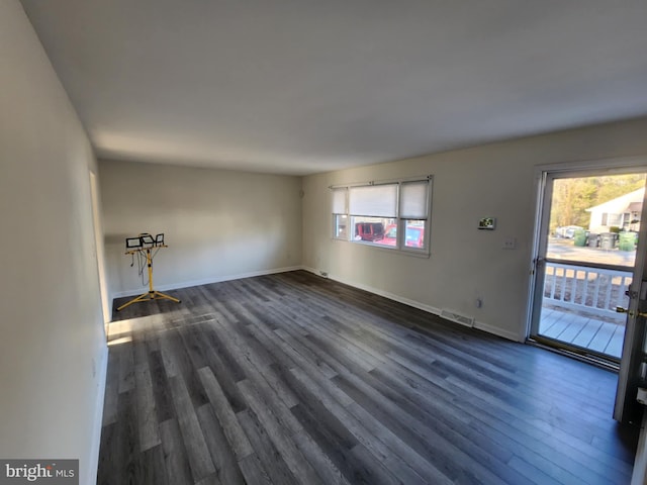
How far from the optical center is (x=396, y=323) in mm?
3744

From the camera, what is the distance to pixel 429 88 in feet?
6.05

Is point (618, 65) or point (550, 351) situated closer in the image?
point (618, 65)

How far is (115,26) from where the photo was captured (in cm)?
123

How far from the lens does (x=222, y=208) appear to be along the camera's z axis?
5.72 metres

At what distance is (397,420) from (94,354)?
243 centimetres

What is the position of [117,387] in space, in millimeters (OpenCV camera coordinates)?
(-1841, 1298, 2418)

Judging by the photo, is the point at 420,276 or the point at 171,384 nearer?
the point at 171,384

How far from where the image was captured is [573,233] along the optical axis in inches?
116

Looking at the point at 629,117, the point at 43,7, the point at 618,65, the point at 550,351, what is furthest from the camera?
the point at 550,351

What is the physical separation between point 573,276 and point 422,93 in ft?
11.7

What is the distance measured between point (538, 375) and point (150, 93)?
4.13 metres

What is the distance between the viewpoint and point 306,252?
691 centimetres

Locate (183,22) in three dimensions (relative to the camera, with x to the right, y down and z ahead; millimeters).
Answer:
(-623, -978, 1202)

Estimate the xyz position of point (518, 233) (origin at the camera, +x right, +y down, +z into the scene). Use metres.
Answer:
(2.30, -0.10, 3.19)

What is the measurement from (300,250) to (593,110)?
5726 mm

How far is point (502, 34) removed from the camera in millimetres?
1276

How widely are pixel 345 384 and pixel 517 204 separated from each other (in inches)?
111

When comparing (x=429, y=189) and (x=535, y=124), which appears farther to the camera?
(x=429, y=189)

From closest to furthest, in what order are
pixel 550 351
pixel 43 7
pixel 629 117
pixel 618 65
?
pixel 43 7 < pixel 618 65 < pixel 629 117 < pixel 550 351

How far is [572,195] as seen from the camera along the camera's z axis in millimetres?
2924

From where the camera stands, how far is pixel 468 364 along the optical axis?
279 cm

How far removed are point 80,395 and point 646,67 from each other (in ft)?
12.2
